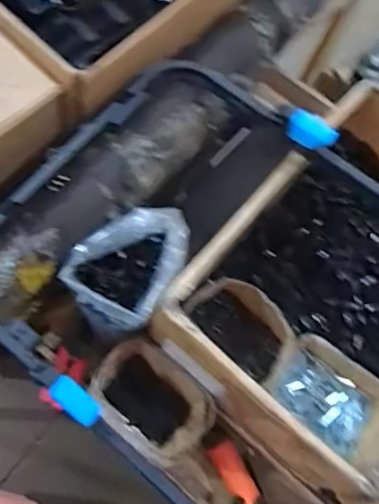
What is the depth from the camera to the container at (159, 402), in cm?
80.2
